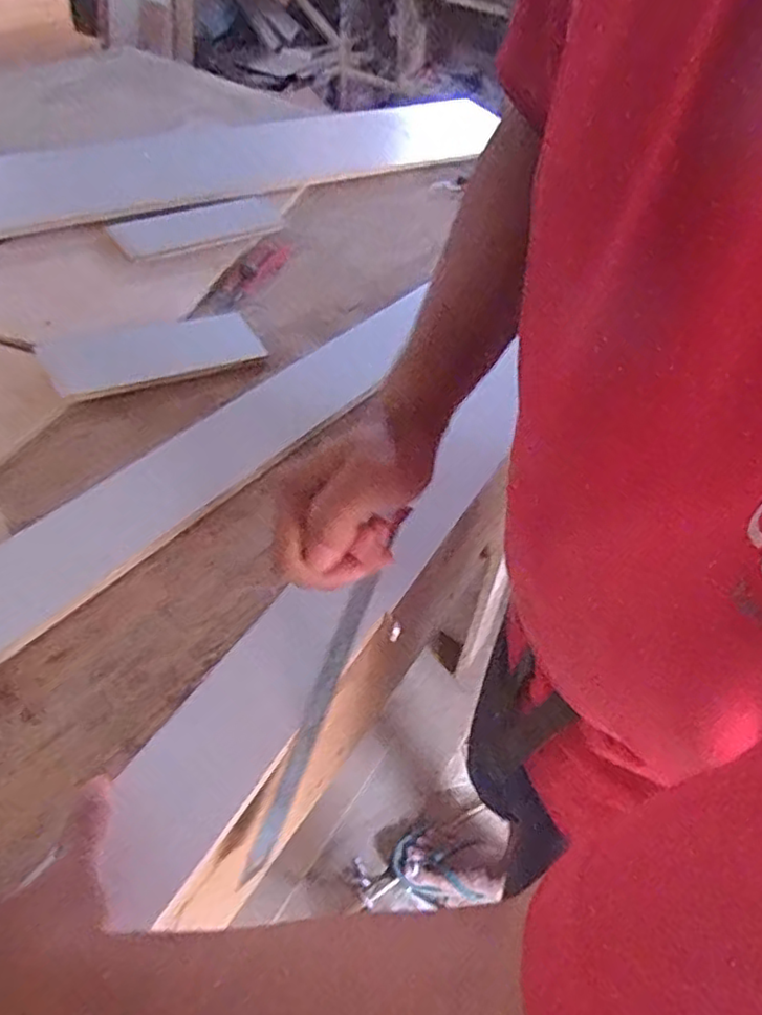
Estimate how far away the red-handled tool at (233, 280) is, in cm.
84.1
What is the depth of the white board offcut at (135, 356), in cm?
71.9
